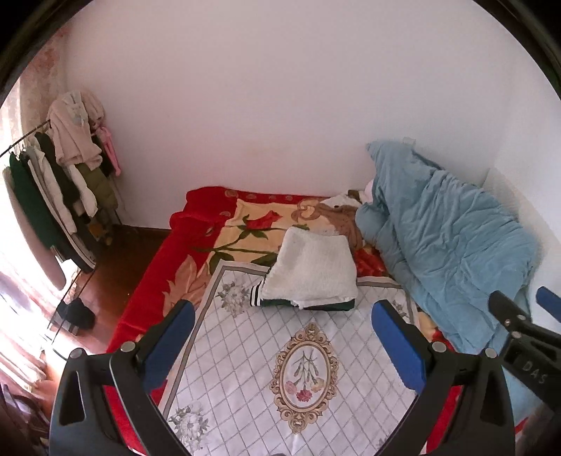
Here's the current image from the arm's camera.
Operator: Please report the distance between the lens and the crumpled light blue duvet near x=445, y=239. [millimetres] Just the number.
Robot: 670
Operator: depth check: the surface at x=151, y=124 vs the folded white fleece garment near x=312, y=270, which is farther
Robot: surface at x=151, y=124
Operator: So how far is the surface at x=131, y=165 from the brown garment near x=345, y=218, in millimetres? Just the number.
Robot: 1520
Operator: Give the 3D distance separating the folded white fleece garment near x=312, y=270 and the surface at x=151, y=124. [millimetres] Just the number.
Robot: 1281
Operator: Checking: how far is the red rose blanket near x=210, y=246 from my camera right now, in millimetres? Just the number.
Robot: 976
Operator: How far is the brown garment near x=345, y=218 from me, looking through this camera, in millimetres? Just the number.
Robot: 1054
Operator: Let me know the depth of the white quilted floral mat near x=281, y=351. [millimetres] Just the number.
Robot: 624
Operator: dist the red rose blanket near x=210, y=246 to the surface at x=165, y=142, in millimetres? Just the number.
Robot: 773
